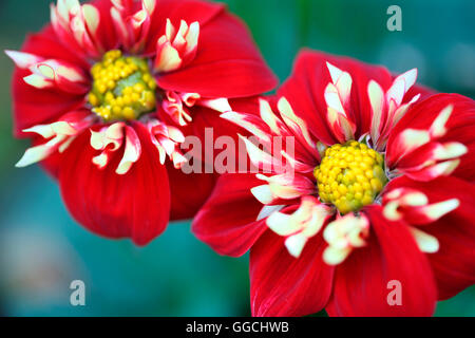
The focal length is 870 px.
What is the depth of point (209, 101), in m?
0.241
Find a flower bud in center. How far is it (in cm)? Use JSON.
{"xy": [121, 88], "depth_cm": 25.3}
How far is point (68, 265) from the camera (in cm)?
30.6
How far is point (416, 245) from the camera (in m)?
0.205
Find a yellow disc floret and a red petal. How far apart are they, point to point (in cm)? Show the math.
Yellow disc floret: pixel (350, 175), depth ≈ 22.5 cm
Red petal: pixel (116, 191), depth ≈ 24.6 cm
Difference across the image ≈ 6.3 cm
Depth difference = 24.6 - 22.5 = 2.1 cm
Total distance = √(difference across the image² + depth difference²) = √(6.3² + 2.1²) = 6.6 cm
